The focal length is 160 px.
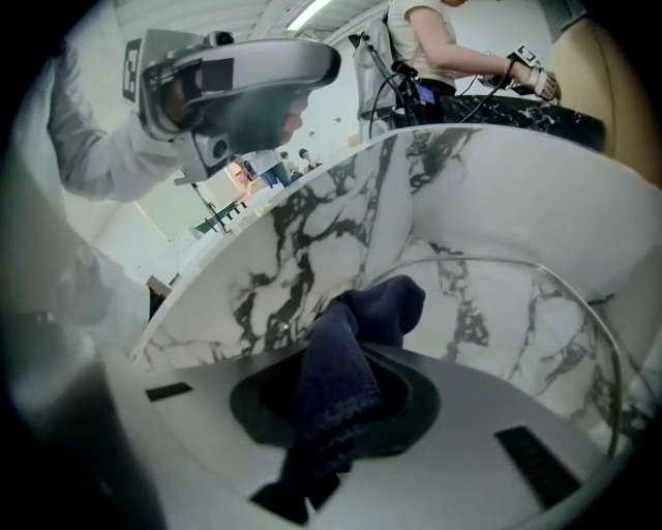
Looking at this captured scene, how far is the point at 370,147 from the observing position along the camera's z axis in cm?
11.6

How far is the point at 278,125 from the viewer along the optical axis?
106 millimetres

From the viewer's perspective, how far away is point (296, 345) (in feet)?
0.304

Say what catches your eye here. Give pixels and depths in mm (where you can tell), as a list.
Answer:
- lid [517,311]
- cloth [347,362]: 68 mm

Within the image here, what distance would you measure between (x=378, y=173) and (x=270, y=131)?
0.107 meters

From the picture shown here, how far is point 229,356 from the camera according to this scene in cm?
9.3

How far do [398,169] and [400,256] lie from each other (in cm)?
12.4

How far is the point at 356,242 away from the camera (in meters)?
0.146

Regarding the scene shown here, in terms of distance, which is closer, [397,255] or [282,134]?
[282,134]

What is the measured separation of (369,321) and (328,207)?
0.087 metres

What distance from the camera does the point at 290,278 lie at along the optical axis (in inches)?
4.31

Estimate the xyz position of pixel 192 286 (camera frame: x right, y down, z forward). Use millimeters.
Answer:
(-76, 12, 66)

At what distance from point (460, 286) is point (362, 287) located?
12.7 centimetres

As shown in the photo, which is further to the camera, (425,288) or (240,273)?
(425,288)

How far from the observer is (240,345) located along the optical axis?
0.097 m

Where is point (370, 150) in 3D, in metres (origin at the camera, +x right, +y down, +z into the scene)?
(0.031, -0.100, 0.118)

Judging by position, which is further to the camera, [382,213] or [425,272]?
[425,272]

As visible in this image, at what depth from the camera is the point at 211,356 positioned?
8.3 centimetres
